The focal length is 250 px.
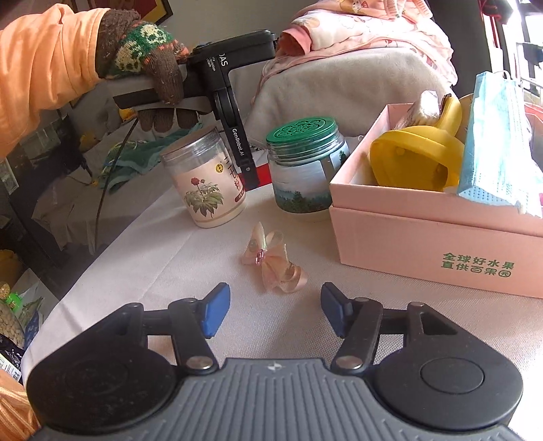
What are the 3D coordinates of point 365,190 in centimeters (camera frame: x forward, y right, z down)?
(13.4, 5.1, -2.1)

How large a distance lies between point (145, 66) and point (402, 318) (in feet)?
0.908

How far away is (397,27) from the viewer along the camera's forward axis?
0.943ft

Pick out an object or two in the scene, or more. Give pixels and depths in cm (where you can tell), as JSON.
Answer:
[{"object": "flower label", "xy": [205, 181], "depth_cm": 25.5}, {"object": "green-lidded jar", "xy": [305, 167], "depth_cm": 19.9}, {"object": "cloth-covered table", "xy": [163, 257], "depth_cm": 27.4}, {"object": "pink box", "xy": [431, 237], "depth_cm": 12.3}, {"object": "yellow funnel", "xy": [417, 159]}, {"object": "pink ribbon bow", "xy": [273, 263], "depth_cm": 18.7}]

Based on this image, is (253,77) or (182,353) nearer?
(182,353)

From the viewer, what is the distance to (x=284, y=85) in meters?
0.346

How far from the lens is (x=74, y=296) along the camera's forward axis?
27.8 centimetres

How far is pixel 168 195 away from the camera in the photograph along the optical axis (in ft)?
1.425

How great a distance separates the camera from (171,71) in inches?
7.62

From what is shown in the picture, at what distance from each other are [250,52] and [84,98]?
237.2 centimetres

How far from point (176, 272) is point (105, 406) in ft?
0.719

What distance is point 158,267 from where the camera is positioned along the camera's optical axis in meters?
0.262

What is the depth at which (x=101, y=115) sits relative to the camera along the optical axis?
150.0cm

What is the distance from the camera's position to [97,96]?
1490 millimetres

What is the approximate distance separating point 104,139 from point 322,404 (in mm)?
2104

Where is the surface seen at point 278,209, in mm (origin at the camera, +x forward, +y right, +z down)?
(272, 4, -21)

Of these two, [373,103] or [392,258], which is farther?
[373,103]

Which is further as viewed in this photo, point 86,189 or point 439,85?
point 86,189
